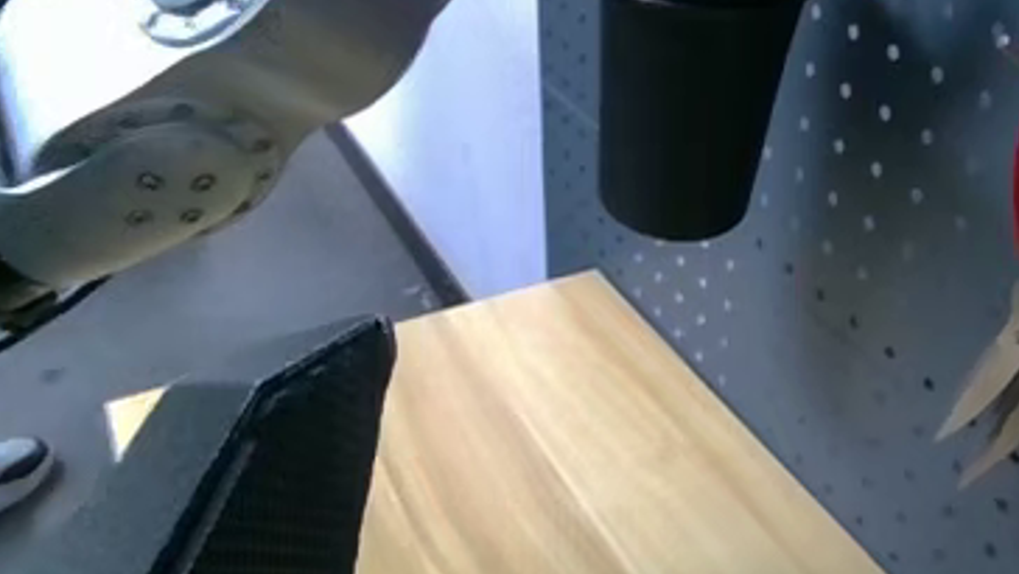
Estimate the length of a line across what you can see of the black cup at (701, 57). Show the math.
Physical span ~ 6.2 cm
Endpoints: (603, 57), (785, 57)
Span in pixels = 785 - 603 = 182 px
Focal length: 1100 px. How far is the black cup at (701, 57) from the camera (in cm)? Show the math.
Depth = focal length * physical span / span in pixels = 1100 * 6.2 / 182 = 37.5 cm
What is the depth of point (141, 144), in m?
0.241
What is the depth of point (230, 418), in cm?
7.4
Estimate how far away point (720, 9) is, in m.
0.347
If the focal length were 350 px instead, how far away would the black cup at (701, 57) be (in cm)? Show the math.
Depth = focal length * physical span / span in pixels = 350 * 6.2 / 182 = 11.9 cm
